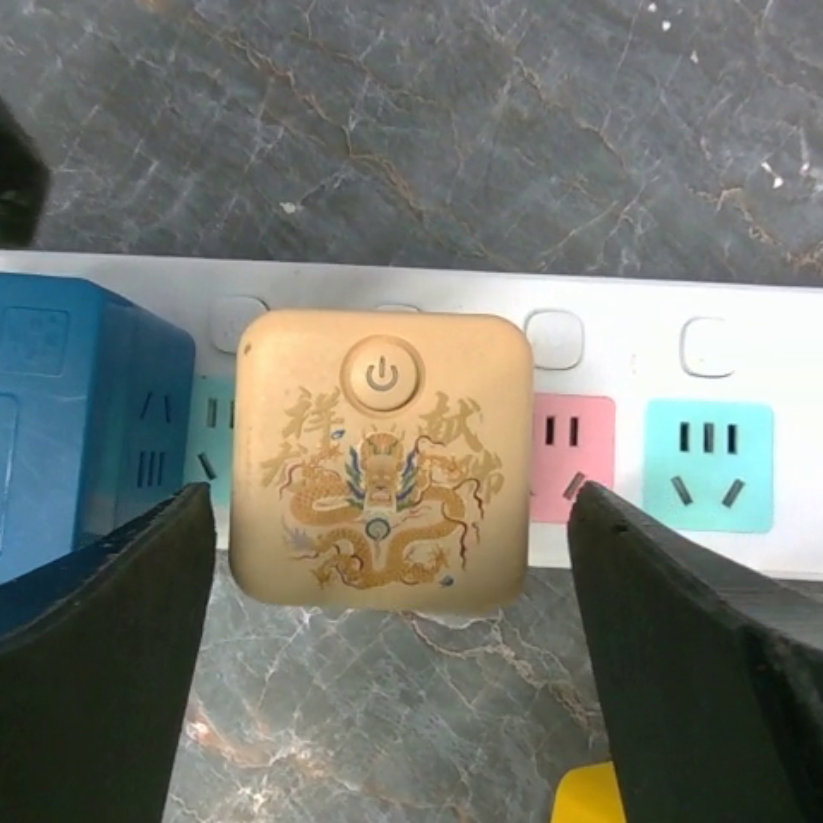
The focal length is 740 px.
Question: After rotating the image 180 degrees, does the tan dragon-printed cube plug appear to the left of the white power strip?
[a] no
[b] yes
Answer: a

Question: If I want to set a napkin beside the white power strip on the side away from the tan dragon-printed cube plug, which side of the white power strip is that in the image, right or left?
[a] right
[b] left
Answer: a

